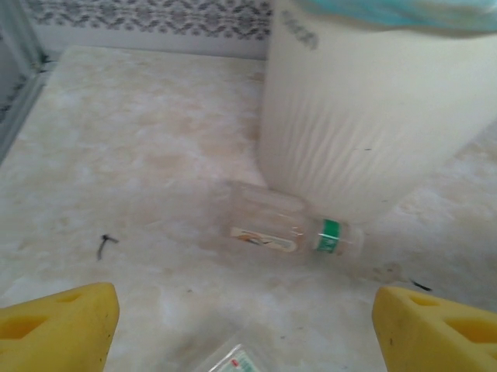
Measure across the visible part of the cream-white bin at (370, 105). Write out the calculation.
Physical span ~ 19.9 cm
Edges: (264, 101), (474, 136)
Apparent span = sqrt((474 - 264)**2 + (136 - 101)**2) = 213 px
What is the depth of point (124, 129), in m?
0.467
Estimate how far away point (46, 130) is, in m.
0.451
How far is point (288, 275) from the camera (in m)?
0.362
